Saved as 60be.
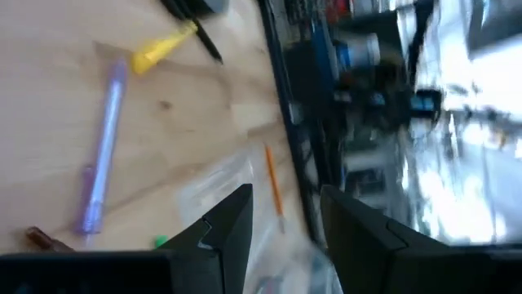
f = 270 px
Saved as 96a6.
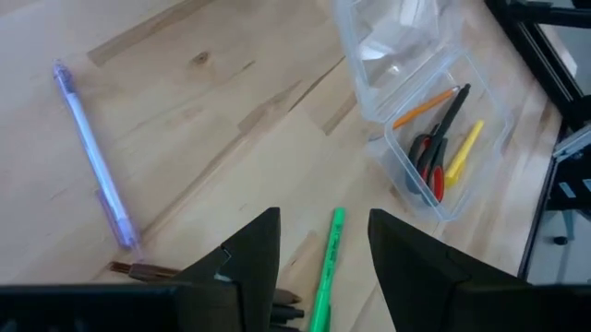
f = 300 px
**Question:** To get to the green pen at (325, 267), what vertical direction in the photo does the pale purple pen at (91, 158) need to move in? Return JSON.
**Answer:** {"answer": "down"}

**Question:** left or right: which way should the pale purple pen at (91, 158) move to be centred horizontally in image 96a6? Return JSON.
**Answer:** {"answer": "right"}

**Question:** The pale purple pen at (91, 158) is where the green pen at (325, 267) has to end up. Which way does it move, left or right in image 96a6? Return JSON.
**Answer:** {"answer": "left"}

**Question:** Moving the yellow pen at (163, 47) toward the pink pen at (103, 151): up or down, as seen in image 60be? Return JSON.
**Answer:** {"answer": "down"}

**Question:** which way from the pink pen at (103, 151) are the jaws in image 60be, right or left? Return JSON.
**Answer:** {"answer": "right"}

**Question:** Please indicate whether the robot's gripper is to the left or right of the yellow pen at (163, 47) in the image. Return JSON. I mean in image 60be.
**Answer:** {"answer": "right"}

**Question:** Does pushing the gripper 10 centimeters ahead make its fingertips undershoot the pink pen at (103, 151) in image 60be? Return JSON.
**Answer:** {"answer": false}

